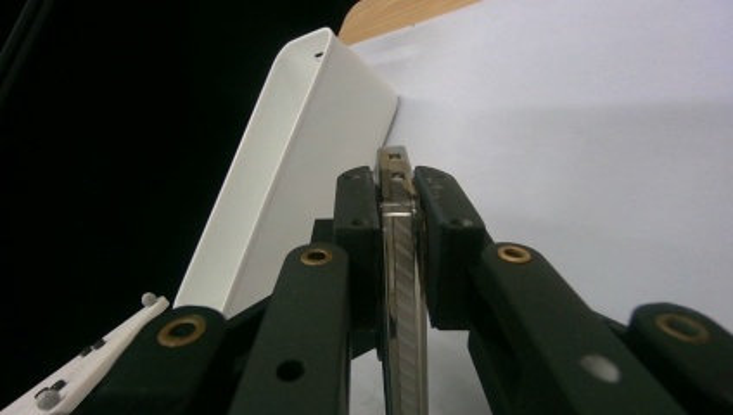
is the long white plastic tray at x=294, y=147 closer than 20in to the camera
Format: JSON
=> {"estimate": true}
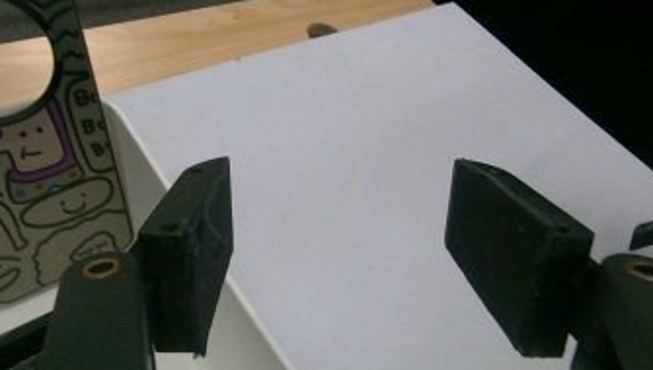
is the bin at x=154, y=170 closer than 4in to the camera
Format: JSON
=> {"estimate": false}
